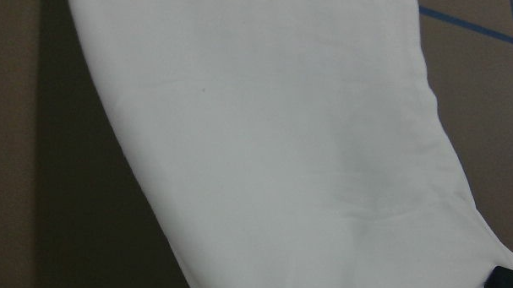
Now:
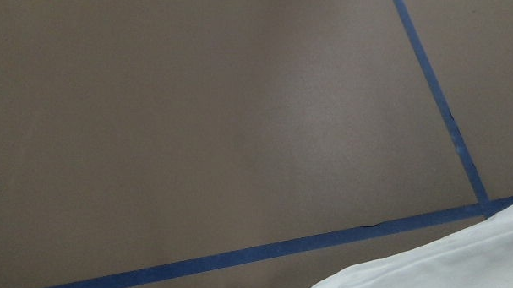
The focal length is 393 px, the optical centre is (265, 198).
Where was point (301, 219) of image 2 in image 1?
out of view
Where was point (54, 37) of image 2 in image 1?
out of view
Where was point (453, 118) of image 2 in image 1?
out of view
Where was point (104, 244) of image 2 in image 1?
out of view
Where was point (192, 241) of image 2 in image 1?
out of view
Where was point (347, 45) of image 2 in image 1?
out of view
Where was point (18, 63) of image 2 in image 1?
out of view
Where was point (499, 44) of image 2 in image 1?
out of view
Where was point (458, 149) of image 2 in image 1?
out of view
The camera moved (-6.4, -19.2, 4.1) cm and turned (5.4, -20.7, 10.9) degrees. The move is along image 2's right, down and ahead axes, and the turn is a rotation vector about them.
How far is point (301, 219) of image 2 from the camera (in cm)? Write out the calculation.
In image 1: out of view, so can't triangulate
Depth by eye: about 27.8 cm
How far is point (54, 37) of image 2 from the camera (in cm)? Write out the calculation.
In image 1: out of view, so can't triangulate
Depth by eye: about 30.4 cm
